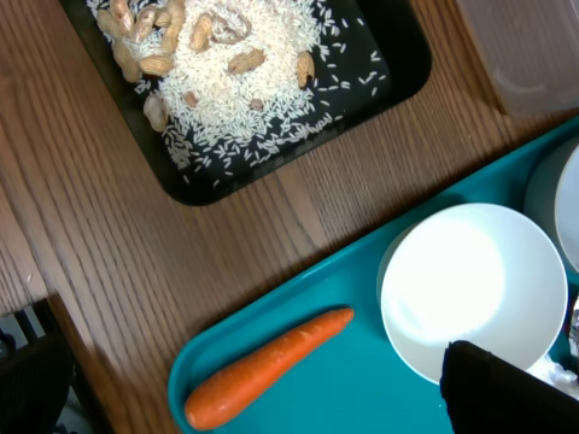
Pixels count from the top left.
closer to camera: the point at 485,162 or the point at 391,335?
=> The point at 391,335.
closer to camera: the point at 40,393 or the point at 348,252?
=> The point at 40,393.
How far off is the point at 87,256 from whoever took this picture? A rough figure will do.
=> Approx. 27 cm.
Depth estimate for the point at 423,133, please. A rough figure will do.
=> Approx. 29 cm.
I need to know: is the point at 287,334 over 64 cm from the camera? Yes or no?
=> No.
Kindly provide the distance between the point at 485,162 and the point at 391,335. A rough figure will do.
=> Approx. 15 cm.
How far do you reckon the point at 40,393 is from the point at 348,252? A rough figure will do.
=> Approx. 22 cm.
